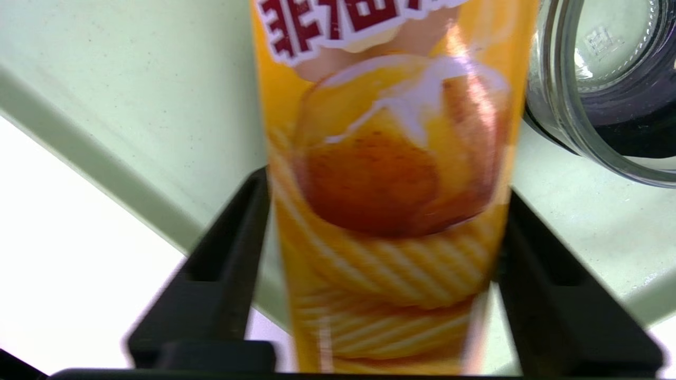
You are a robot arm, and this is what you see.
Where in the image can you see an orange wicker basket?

Not in the image

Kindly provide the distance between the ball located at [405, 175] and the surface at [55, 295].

No ball in this image

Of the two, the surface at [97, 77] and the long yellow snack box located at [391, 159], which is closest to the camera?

The long yellow snack box located at [391, 159]

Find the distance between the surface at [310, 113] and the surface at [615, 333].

7.2 centimeters

